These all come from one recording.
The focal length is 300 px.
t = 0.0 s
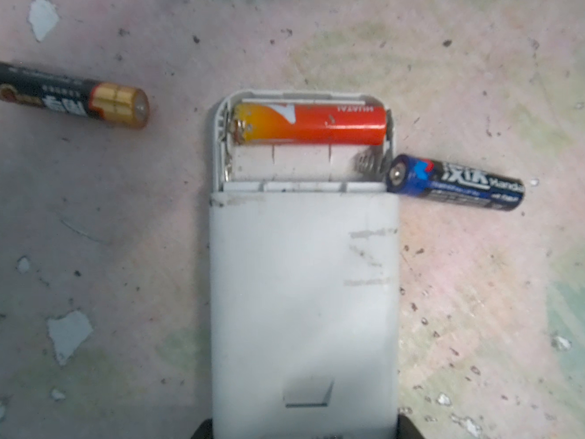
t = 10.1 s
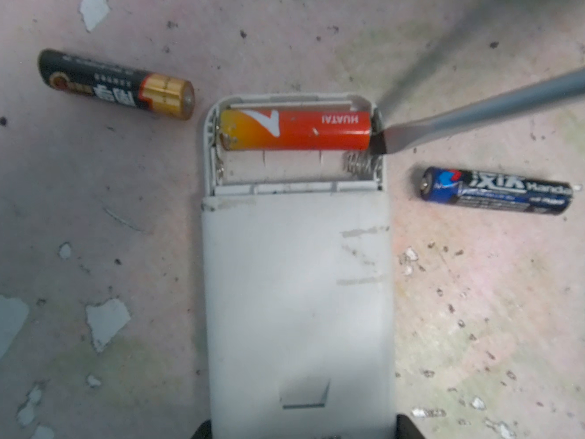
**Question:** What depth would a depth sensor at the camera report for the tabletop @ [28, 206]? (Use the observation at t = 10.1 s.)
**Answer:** I'd estimate 0.095m.

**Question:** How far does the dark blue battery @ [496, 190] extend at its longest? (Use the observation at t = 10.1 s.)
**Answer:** That's around 0.044m.

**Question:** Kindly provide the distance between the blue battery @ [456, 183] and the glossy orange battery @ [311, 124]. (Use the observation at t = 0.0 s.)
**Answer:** 0.048m or so.

